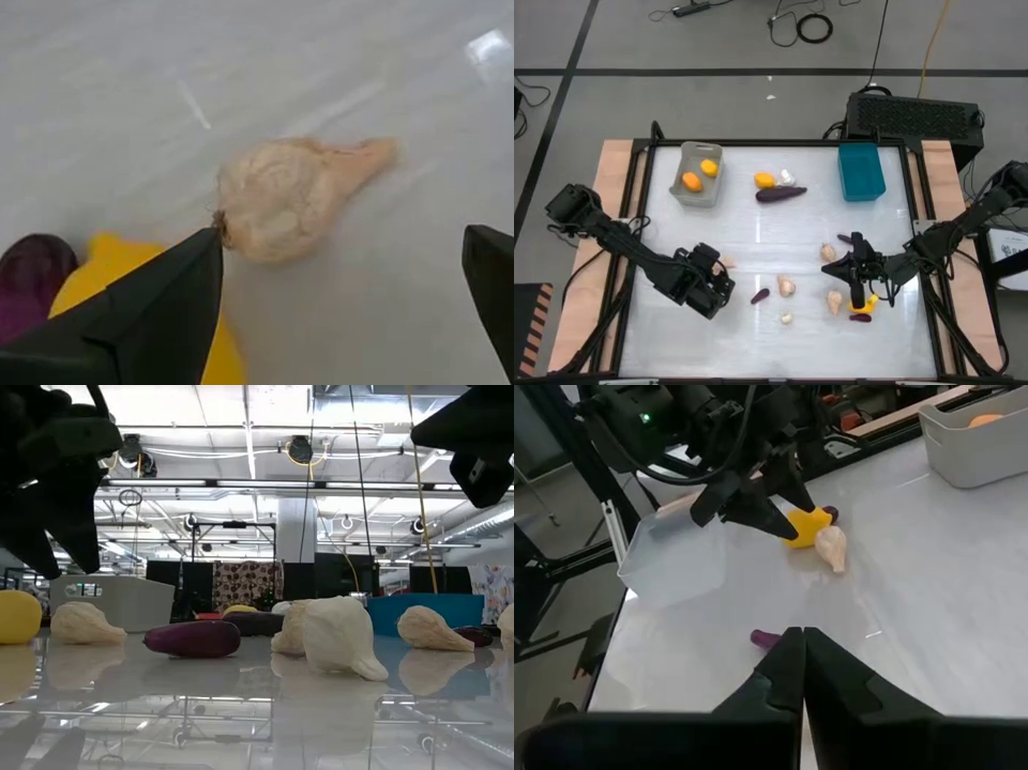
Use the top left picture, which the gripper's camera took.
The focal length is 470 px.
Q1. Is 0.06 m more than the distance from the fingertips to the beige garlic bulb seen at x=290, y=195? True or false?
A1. True.

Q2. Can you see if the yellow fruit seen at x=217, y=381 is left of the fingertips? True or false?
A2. True.

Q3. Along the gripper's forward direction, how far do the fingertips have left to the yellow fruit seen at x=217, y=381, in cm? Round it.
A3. 1

